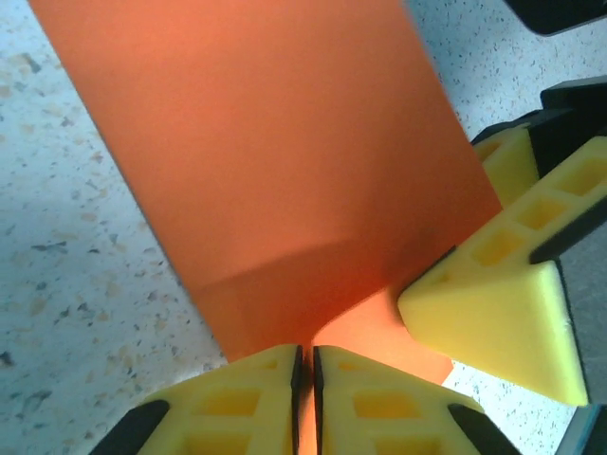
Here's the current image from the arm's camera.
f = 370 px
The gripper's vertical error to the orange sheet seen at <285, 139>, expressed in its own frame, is 45 millimeters up.
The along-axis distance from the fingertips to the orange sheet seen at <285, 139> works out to 46 millimeters.
